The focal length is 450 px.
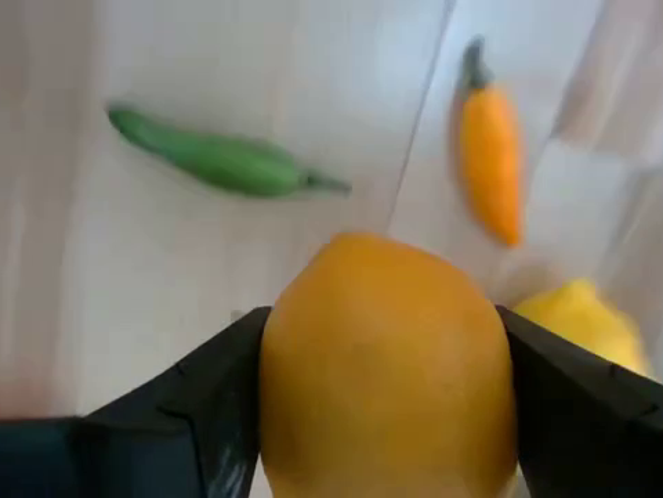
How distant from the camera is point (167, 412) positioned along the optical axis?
60mm

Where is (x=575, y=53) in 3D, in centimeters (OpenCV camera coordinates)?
(7.4, -5.9, 13.6)

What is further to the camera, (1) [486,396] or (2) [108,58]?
(2) [108,58]

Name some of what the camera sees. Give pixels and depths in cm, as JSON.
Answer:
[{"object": "slim green chili", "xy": [217, 158], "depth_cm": 12.6}, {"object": "small orange chili", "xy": [491, 145], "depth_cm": 13.2}, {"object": "yellow lemon", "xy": [579, 328], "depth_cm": 13.6}]

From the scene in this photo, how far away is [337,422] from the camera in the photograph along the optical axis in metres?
0.073

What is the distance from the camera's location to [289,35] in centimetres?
12.4

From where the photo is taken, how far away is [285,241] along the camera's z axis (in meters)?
0.144

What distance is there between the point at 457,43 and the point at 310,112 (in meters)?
0.047

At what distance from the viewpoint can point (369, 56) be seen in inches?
5.06

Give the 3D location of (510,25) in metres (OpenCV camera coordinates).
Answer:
(0.052, -0.065, 0.131)

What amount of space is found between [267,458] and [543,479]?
5.1 centimetres

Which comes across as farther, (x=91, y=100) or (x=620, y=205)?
(x=620, y=205)

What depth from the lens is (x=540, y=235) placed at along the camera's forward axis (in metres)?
0.155

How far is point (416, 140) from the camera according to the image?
13.9 centimetres

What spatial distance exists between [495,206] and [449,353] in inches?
3.10

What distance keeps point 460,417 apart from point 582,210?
113 mm

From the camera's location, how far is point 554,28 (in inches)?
5.22
